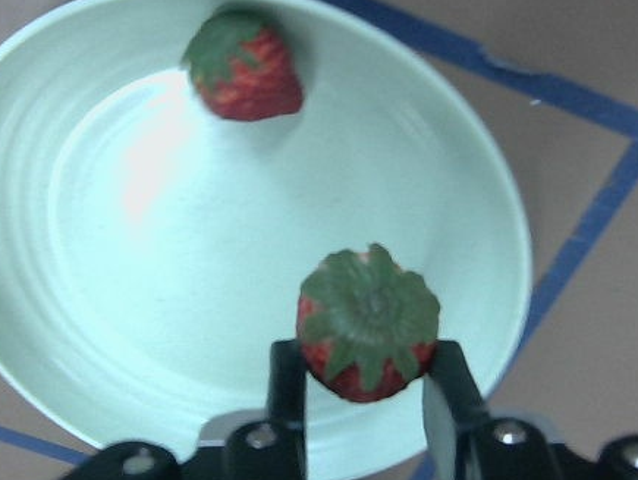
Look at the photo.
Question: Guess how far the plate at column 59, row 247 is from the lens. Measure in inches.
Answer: roughly 9.8 inches

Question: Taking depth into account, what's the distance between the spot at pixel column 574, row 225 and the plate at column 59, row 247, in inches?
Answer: roughly 7.2 inches

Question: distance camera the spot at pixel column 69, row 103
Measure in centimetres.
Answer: roughly 21.6 centimetres

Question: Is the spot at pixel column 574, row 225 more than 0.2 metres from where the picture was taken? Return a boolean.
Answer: true

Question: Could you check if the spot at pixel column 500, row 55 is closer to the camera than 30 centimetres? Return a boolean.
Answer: true

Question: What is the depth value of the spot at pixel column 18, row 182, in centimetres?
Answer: roughly 23.1 centimetres

